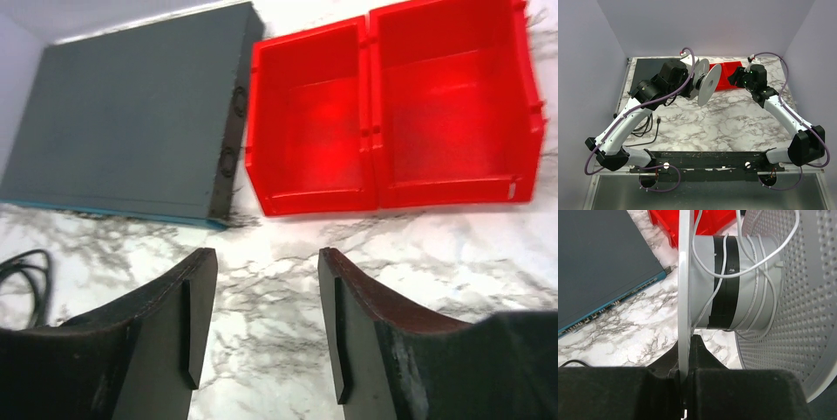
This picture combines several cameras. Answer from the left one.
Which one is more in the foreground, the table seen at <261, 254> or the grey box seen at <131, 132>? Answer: the table
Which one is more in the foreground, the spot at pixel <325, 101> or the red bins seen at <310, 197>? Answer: the red bins seen at <310, 197>
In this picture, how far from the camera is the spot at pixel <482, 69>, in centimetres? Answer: 33.5 cm
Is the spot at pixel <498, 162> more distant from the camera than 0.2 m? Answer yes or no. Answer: yes
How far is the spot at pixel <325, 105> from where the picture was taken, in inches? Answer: 15.7 in
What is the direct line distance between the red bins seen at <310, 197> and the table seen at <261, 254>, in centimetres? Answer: 9.7 cm
